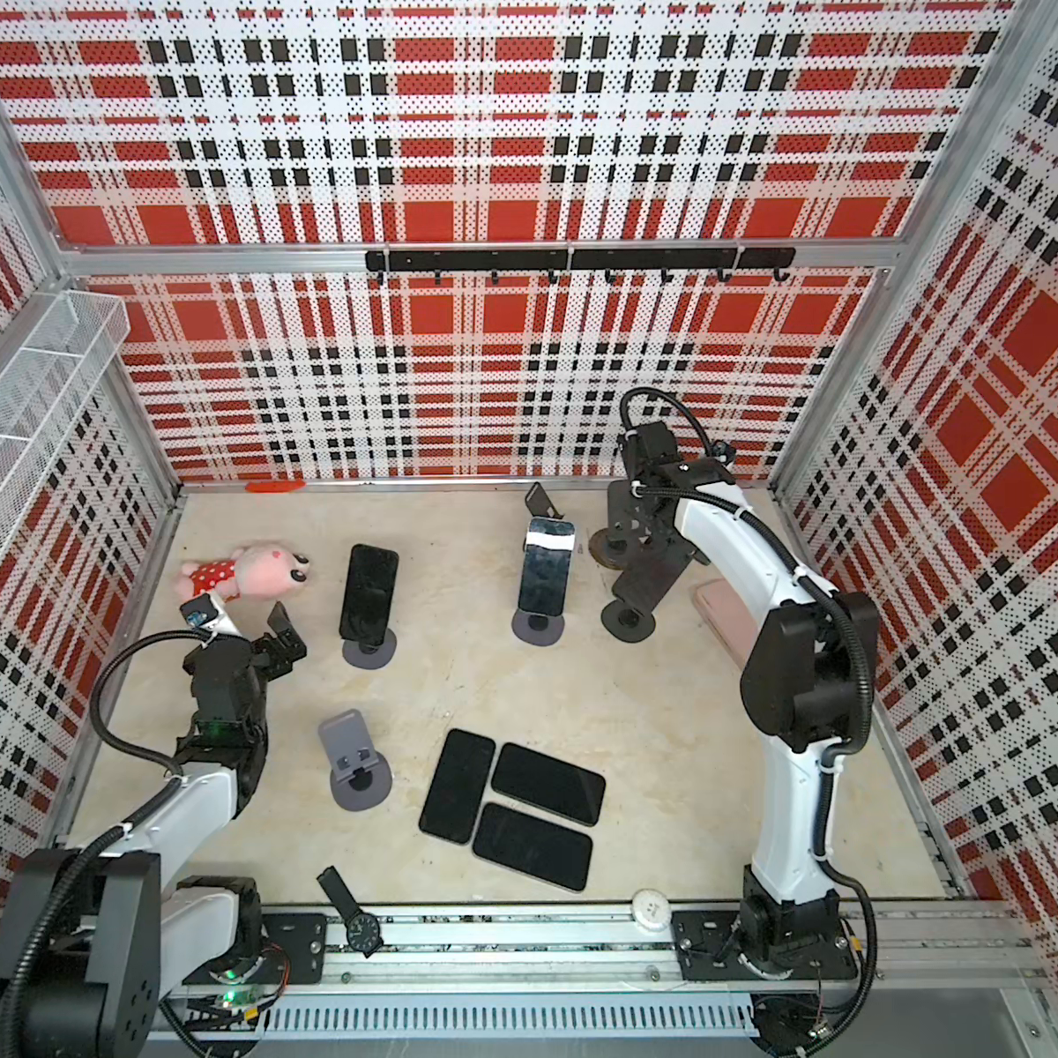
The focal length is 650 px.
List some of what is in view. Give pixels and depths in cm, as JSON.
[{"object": "black phone", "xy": [462, 766], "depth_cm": 88.3}, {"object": "black smartphone on stand", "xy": [555, 853], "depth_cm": 81.9}, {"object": "grey stand", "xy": [361, 780], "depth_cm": 87.4}, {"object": "black hook rail", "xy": [607, 260], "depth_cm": 88.7}, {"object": "white round knob", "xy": [651, 910], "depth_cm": 76.6}]
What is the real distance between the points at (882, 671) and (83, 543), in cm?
125.2
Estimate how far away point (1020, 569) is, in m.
0.753
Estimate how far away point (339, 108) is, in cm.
78.3
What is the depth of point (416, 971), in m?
0.740
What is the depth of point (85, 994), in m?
0.409
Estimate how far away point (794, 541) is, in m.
1.211
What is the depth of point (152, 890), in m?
0.440
